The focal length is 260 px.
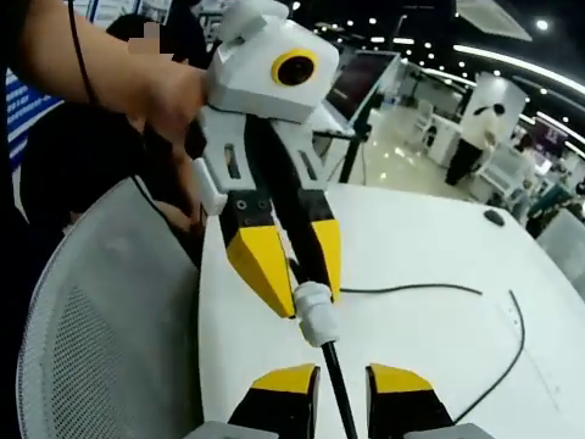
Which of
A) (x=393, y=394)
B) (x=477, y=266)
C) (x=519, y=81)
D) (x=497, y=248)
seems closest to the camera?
(x=393, y=394)

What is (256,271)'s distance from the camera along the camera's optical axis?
0.12 meters

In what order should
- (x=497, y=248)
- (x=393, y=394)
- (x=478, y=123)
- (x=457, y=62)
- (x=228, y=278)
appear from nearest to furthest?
(x=393, y=394) → (x=228, y=278) → (x=497, y=248) → (x=478, y=123) → (x=457, y=62)

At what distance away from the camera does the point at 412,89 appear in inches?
195.62

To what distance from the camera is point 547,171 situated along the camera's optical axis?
7.145 feet

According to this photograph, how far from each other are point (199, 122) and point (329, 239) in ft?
0.35

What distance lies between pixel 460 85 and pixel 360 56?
607.4 cm

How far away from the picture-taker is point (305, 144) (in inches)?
6.74

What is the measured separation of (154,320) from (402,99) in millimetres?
6271

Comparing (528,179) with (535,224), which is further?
(528,179)

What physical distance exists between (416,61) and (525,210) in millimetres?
4833

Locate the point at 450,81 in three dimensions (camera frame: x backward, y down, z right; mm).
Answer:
(-4776, -3523, 3651)

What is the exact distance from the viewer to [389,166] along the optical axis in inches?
129.76

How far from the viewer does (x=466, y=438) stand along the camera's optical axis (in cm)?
3.5

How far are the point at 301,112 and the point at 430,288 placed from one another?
0.42m

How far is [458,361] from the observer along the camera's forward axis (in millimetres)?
297

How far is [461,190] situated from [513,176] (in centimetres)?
112.7

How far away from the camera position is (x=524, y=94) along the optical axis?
356.0 cm

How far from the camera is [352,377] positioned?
276mm

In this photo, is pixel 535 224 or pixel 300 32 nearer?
pixel 300 32

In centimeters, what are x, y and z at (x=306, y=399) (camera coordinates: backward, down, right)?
(-7.0, 5.9, 0.3)

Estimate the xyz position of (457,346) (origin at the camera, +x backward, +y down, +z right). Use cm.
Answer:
(-32.1, 20.8, 26.5)

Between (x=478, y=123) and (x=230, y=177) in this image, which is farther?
(x=478, y=123)
